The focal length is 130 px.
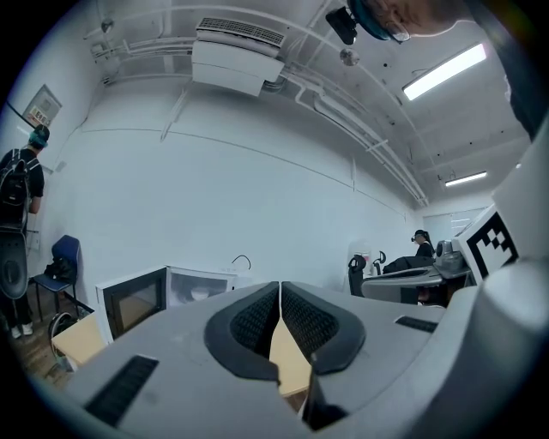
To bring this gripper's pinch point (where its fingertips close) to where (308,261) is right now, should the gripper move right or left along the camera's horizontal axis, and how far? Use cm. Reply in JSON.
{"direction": "right", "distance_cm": 34.3}

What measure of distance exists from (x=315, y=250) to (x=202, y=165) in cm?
144.4

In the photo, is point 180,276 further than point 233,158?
No

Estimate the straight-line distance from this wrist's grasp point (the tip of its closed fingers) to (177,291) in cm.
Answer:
65.9

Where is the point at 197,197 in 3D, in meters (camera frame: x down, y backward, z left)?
(-0.186, -1.009, 0.673)

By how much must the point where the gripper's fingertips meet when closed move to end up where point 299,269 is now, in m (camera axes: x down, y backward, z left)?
(0.476, -1.179, -0.242)

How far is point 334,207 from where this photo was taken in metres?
1.577

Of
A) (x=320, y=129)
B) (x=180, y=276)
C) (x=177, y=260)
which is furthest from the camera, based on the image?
(x=320, y=129)

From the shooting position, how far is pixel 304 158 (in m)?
1.509

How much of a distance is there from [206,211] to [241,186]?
392 mm

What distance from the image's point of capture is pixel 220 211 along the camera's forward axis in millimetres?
1075

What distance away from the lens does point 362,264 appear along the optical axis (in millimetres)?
1161

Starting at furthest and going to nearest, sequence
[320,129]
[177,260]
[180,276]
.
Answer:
[320,129], [177,260], [180,276]

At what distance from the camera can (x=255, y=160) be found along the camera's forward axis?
4.149ft

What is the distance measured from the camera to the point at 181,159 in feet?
3.210

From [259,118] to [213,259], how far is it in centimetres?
165.0

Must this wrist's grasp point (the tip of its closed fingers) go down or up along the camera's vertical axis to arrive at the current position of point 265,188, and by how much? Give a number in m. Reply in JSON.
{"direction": "up", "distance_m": 0.362}

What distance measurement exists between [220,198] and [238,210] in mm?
193

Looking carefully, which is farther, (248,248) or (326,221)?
(326,221)

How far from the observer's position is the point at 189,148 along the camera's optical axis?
101.5 centimetres

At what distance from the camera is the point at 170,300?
1.419ft

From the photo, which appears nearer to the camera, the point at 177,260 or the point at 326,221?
the point at 177,260

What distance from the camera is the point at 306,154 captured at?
152.8 cm

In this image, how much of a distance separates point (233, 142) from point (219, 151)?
19.0 centimetres

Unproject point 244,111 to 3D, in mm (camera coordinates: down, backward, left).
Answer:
(-1334, -1298, 381)

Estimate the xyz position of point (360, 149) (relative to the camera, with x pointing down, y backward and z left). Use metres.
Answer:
(-1.321, -2.024, -1.606)

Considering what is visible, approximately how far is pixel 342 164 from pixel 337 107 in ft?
2.698
